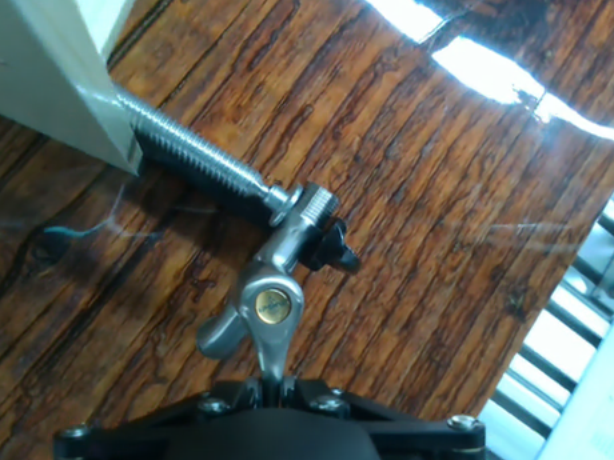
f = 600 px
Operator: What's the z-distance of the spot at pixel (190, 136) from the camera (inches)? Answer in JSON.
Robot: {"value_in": 11.1}
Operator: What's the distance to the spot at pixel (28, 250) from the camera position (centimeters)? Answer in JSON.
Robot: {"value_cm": 38.4}
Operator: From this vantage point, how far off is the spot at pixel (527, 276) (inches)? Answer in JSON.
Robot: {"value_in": 18.1}
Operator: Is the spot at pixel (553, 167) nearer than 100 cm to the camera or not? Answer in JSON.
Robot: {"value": true}
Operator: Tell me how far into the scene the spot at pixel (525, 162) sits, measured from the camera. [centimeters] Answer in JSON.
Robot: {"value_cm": 45.9}
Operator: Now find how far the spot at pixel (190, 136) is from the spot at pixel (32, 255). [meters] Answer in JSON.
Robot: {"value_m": 0.171}
